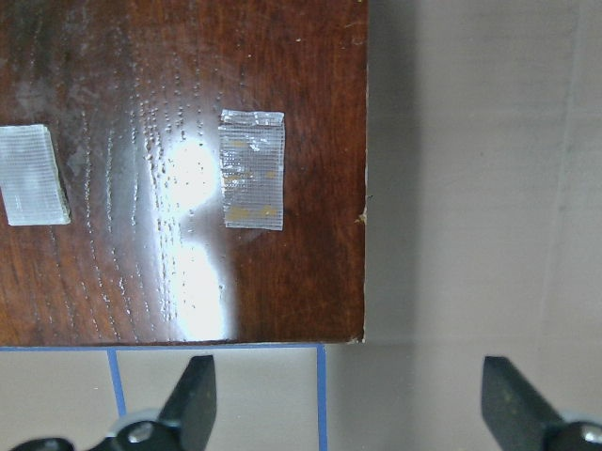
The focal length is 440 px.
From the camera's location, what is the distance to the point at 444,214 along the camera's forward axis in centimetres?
43.5

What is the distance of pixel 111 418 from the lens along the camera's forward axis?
0.52 meters

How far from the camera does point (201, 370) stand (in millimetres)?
135

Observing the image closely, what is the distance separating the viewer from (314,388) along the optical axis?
1.630 feet

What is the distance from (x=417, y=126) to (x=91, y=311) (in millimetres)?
316

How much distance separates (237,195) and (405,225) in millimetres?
255

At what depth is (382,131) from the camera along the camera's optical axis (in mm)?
415

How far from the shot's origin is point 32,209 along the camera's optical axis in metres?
0.23

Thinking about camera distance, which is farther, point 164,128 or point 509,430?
point 164,128

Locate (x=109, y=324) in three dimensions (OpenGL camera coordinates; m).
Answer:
(-0.111, -0.056, -0.250)

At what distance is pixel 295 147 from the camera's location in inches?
8.60

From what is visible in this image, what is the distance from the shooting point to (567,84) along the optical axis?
1.311 feet

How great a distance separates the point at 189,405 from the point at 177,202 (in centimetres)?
13.1

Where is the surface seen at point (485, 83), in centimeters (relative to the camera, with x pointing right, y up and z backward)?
(16.7, 13.3, -40.0)

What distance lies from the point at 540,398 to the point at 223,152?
0.554 feet

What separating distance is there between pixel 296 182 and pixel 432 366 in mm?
347

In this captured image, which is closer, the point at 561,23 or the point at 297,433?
the point at 561,23

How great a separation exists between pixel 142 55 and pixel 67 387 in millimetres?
450

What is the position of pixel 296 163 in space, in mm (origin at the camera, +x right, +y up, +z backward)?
(-3, 32, -221)

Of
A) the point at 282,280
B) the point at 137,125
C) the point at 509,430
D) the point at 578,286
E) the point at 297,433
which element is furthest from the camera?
the point at 297,433

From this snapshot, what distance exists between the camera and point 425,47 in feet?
1.29

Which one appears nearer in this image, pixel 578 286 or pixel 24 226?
pixel 24 226

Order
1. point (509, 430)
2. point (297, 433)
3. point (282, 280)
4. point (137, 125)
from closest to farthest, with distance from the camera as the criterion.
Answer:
1. point (509, 430)
2. point (137, 125)
3. point (282, 280)
4. point (297, 433)
